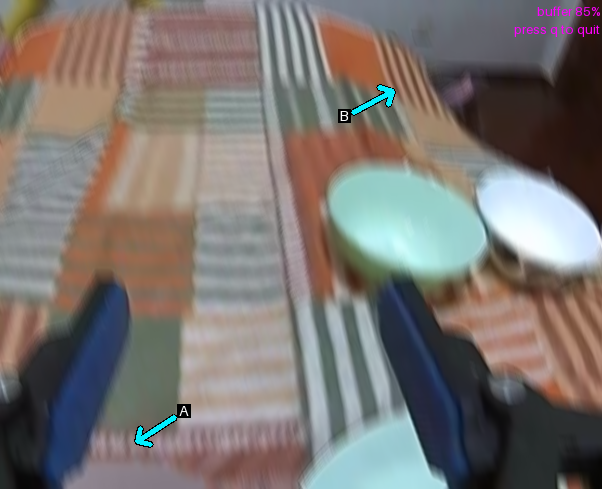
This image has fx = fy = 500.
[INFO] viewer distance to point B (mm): 747
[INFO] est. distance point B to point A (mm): 629
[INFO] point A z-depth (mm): 307
